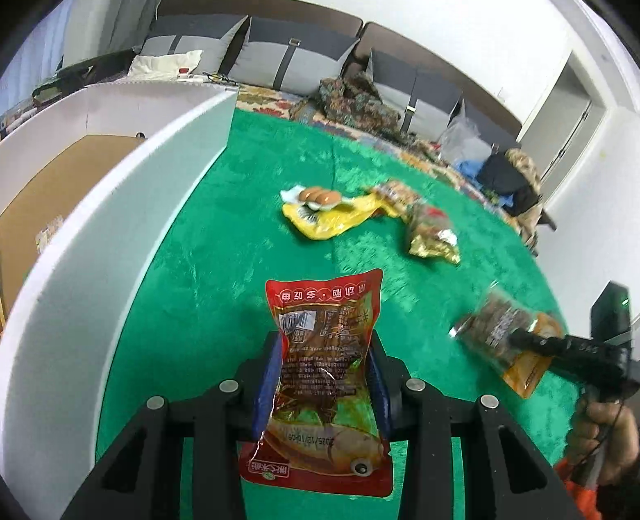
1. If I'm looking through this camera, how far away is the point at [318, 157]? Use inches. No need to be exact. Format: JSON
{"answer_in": 17}
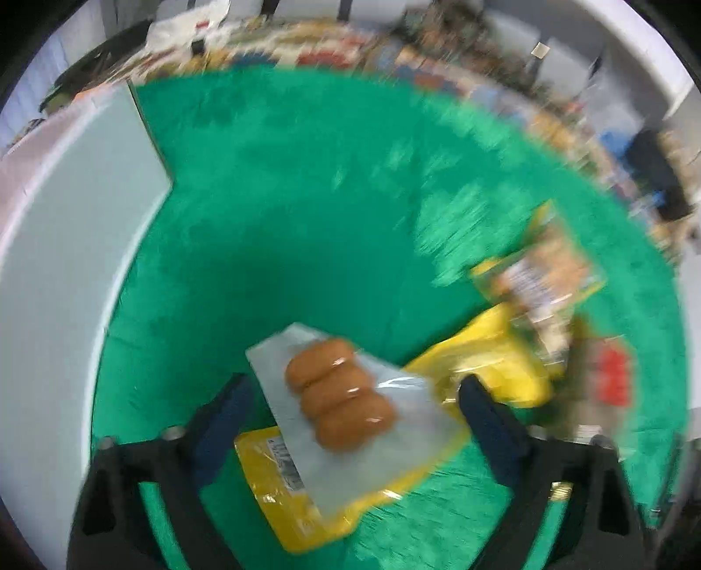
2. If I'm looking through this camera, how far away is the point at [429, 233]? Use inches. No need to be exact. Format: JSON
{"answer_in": 7}
